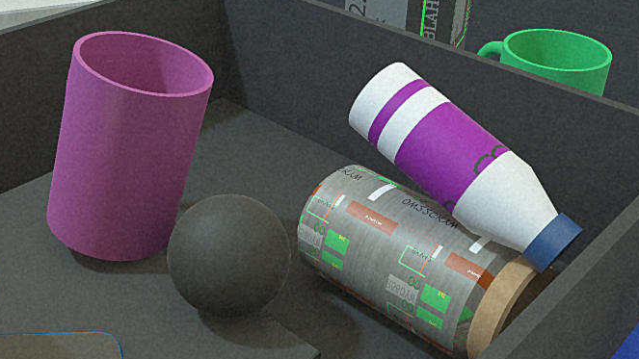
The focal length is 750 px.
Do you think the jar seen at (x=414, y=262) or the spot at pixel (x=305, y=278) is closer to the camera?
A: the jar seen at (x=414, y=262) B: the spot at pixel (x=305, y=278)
A: the jar seen at (x=414, y=262)
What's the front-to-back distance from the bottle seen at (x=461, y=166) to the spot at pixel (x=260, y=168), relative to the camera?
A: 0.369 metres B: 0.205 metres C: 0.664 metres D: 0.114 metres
B: 0.205 metres
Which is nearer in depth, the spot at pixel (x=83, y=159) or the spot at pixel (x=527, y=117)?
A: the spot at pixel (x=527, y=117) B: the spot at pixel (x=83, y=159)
B: the spot at pixel (x=83, y=159)
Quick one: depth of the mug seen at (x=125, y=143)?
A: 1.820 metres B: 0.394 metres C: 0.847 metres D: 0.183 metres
B: 0.394 metres
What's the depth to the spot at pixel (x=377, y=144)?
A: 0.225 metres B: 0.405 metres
B: 0.405 metres
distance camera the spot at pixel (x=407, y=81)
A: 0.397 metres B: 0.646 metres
A: 0.397 metres
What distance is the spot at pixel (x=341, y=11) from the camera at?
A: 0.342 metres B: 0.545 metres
B: 0.545 metres
